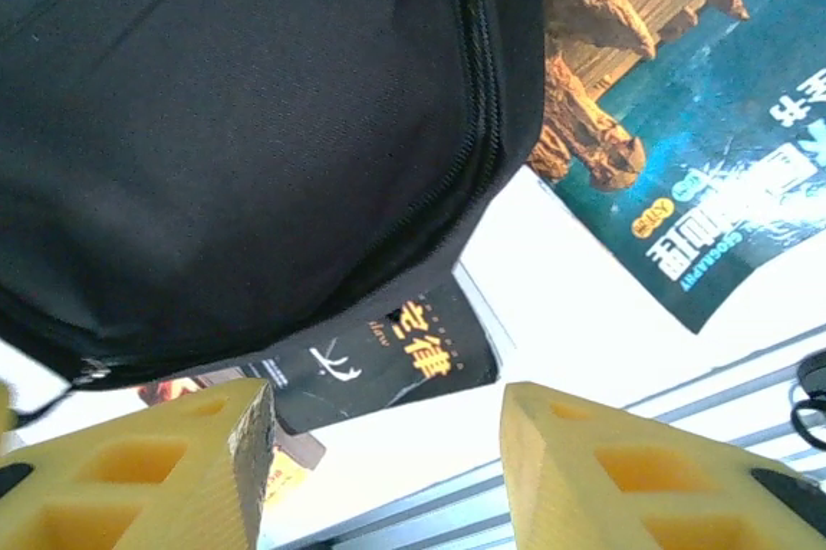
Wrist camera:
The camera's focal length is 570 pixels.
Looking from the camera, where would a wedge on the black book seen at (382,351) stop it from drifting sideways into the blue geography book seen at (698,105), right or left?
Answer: right
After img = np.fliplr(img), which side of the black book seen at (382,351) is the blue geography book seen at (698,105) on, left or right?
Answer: left
